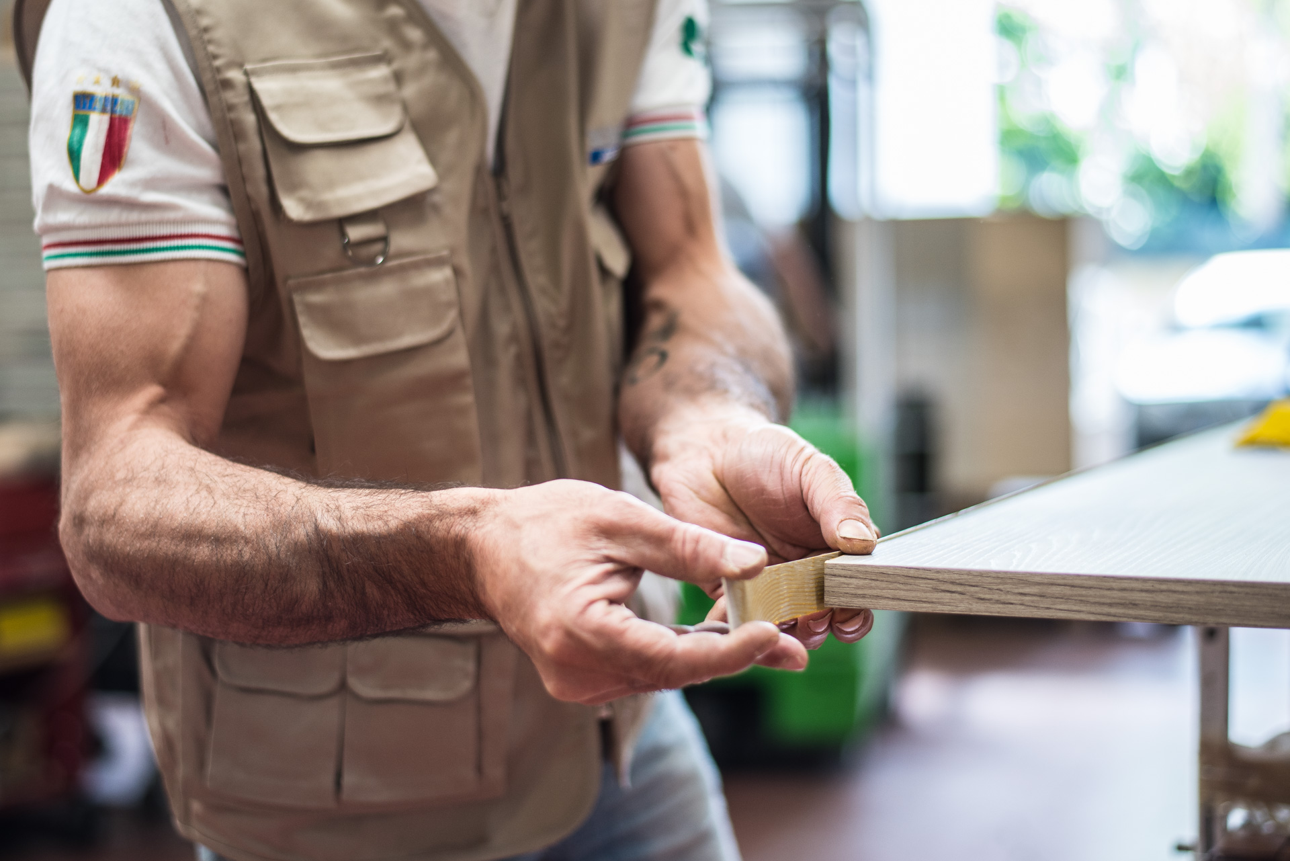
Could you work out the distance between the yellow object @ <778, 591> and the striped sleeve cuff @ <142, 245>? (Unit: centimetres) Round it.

47 centimeters

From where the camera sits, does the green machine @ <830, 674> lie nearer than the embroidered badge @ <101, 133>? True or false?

false

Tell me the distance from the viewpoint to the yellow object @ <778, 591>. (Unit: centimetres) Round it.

98 centimeters

